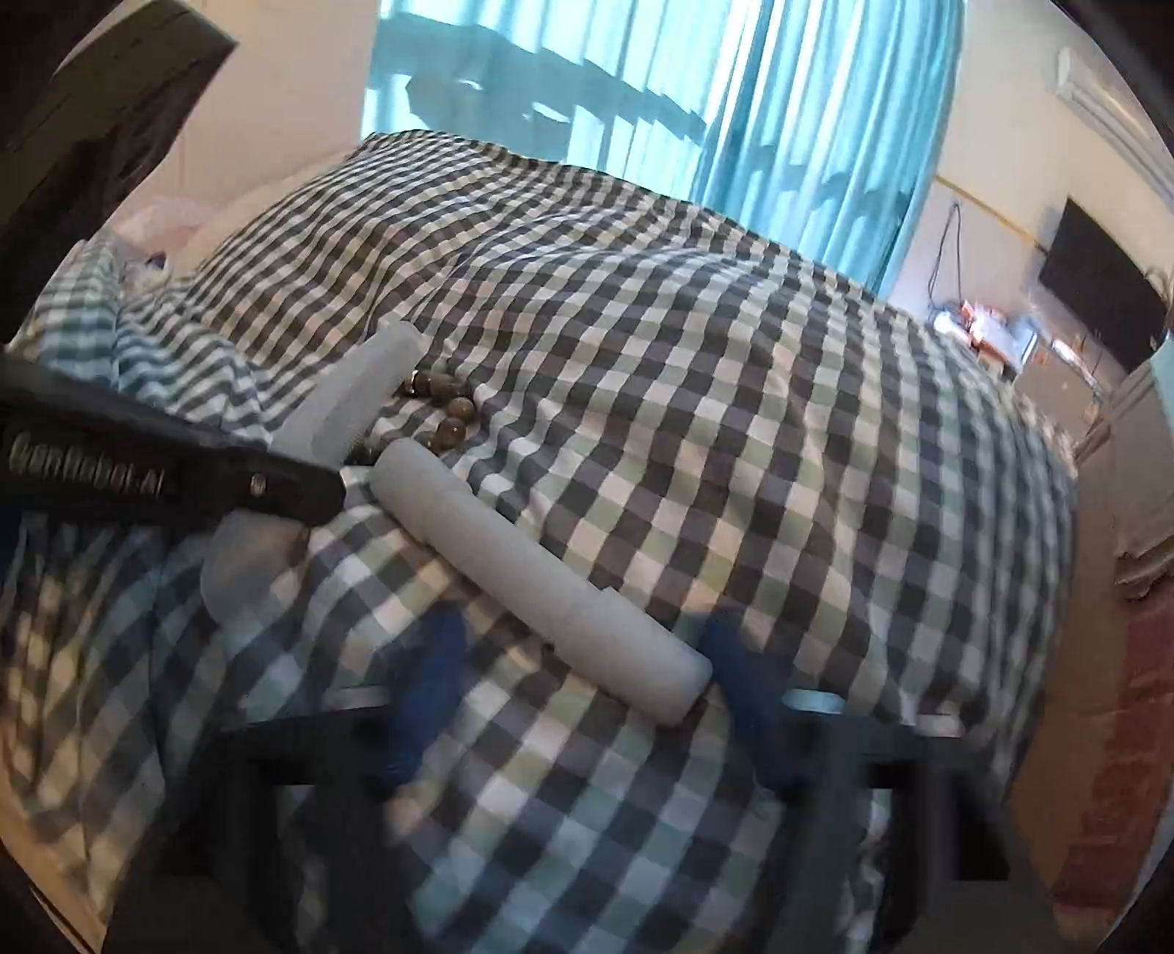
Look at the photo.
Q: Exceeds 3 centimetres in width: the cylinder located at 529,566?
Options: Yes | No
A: No
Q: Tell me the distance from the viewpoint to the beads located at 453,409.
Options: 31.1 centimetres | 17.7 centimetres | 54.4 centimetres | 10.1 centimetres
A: 17.7 centimetres
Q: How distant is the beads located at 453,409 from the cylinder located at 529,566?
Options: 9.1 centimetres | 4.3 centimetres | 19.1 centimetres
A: 9.1 centimetres
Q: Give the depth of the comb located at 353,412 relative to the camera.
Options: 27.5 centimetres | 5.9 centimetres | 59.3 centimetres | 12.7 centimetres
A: 12.7 centimetres
